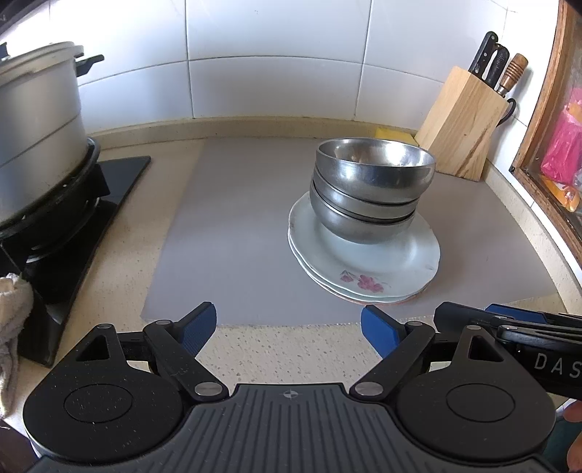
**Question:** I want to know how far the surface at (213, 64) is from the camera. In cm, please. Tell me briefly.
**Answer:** I'd say 40.2cm.

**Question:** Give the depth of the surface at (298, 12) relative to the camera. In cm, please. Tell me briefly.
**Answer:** That's 33.9cm.

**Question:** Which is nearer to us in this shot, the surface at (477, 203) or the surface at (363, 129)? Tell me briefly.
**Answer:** The surface at (477, 203).

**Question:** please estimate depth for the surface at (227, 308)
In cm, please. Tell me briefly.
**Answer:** Roughly 24.9cm.

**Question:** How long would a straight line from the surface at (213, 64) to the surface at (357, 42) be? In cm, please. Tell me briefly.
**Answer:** Around 26.3cm.

